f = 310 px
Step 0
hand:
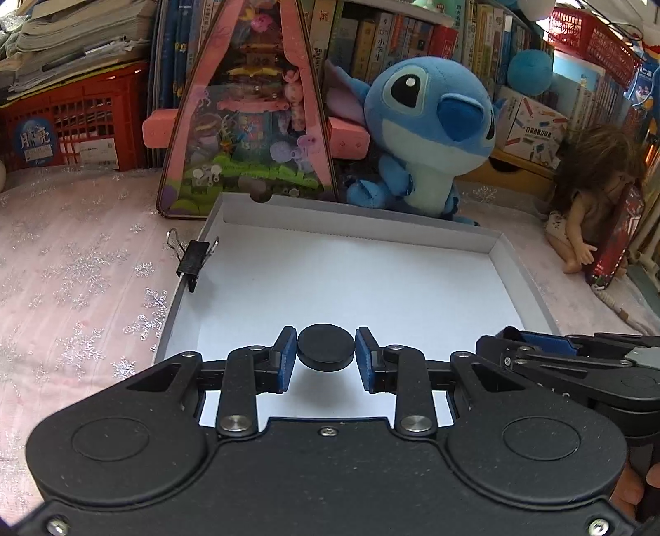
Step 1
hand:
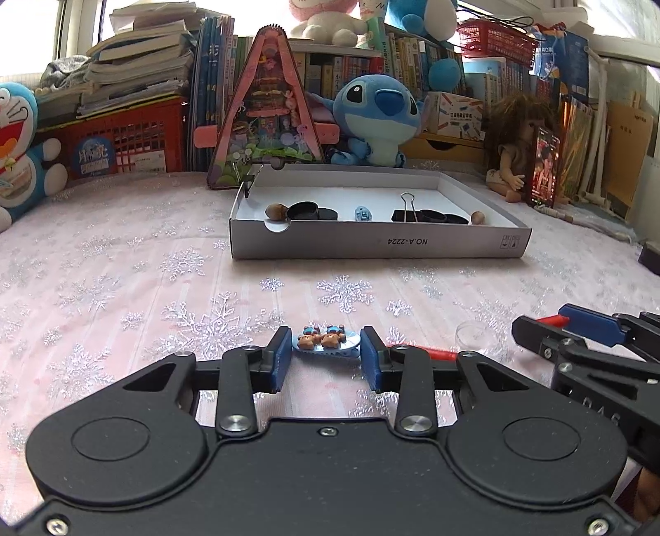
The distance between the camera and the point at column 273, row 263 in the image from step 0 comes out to 257 mm.
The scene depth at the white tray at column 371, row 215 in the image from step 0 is 289 mm.
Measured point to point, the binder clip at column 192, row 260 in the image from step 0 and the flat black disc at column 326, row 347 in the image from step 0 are 110 mm apart.
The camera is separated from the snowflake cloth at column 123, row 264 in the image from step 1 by 227 mm.
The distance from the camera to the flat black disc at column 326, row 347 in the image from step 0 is 160 mm.
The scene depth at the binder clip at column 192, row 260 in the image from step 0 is 198 mm.
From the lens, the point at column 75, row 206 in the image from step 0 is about 254 mm away.
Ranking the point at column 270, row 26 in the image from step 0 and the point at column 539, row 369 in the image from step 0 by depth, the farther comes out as the point at column 270, row 26 in the image from step 0.
